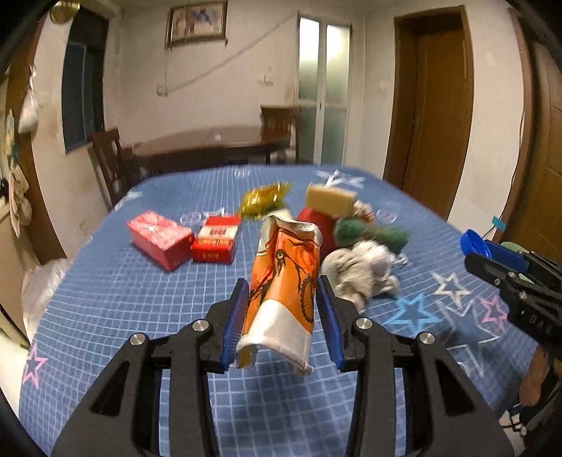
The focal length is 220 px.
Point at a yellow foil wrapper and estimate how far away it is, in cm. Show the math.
Location: (263, 198)
Opposite edges: (238, 211), (290, 190)
Apparent size = √((290 - 238)² + (211 - 190)²) = 56 px
Actual size ≈ 10.4 cm
Depth = focal length · actual size / apparent size = 220 · 10.4 / 56 = 40.9 cm
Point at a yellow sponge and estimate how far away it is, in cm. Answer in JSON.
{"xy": [330, 200], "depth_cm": 22.9}
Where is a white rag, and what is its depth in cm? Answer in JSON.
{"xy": [361, 270], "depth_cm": 18.9}
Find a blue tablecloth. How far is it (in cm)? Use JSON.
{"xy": [116, 302], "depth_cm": 19.2}
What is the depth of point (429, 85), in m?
1.299
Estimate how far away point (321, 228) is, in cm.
24.8
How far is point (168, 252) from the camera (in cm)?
23.8
